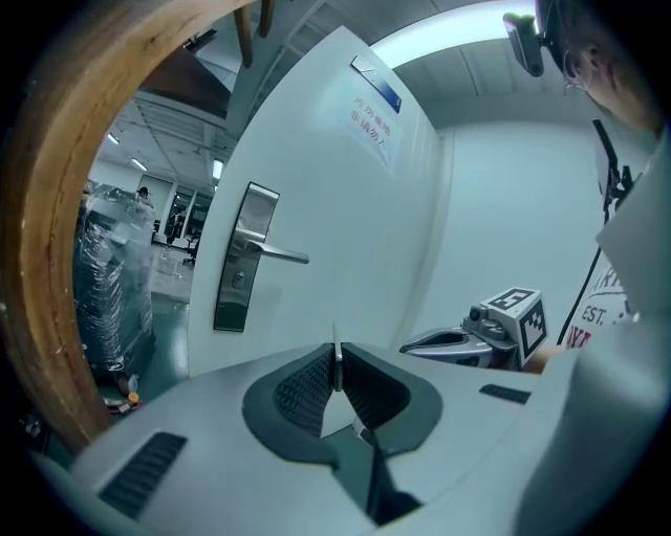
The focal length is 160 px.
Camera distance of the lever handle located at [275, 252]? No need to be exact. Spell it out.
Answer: two hundred ninety-three millimetres
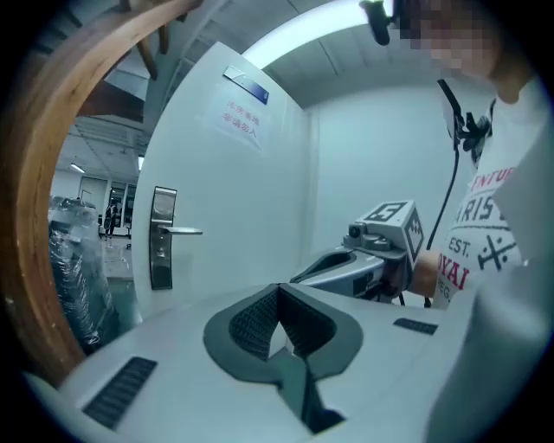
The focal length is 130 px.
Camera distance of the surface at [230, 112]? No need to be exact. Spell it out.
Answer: four hundred sixty-seven millimetres
